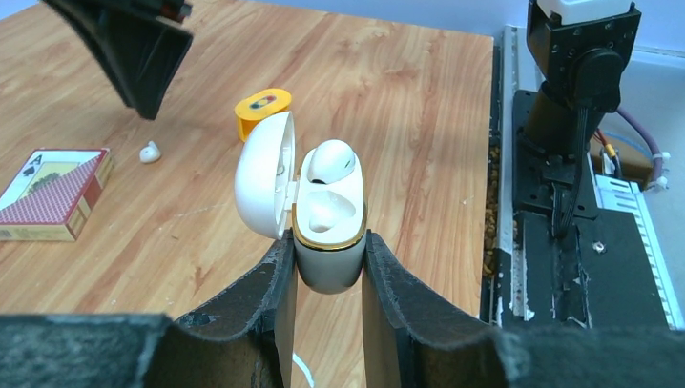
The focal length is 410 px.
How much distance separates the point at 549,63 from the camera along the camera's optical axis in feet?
1.098

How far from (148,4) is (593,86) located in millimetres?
345

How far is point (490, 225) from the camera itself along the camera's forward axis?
1.180 ft

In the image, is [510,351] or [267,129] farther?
[267,129]

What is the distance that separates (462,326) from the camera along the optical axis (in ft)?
0.235

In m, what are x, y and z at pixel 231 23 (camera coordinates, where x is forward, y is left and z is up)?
(0.615, 0.168, 0.257)

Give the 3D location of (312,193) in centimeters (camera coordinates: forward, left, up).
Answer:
(13.0, 1.0, 0.0)

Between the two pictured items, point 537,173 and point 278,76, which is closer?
point 537,173

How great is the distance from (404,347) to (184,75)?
51.4 centimetres

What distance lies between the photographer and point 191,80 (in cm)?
49.8

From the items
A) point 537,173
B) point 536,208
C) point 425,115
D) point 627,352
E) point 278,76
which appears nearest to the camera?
point 627,352

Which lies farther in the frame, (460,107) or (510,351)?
(460,107)

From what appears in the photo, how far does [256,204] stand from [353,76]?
437 mm

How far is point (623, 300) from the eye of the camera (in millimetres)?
302

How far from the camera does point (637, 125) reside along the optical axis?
1.487ft

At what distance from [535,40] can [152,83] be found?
0.322 m

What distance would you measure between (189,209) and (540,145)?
33.6cm

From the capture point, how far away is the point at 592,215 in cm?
35.8

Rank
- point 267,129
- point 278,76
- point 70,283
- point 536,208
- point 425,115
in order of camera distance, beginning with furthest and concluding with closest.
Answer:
point 278,76
point 425,115
point 536,208
point 70,283
point 267,129

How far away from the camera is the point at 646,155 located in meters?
0.428

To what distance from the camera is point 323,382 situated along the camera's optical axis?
0.256 m

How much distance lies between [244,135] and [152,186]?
0.328 feet

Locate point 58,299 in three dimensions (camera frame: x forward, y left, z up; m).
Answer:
(0.286, 0.201, -0.075)
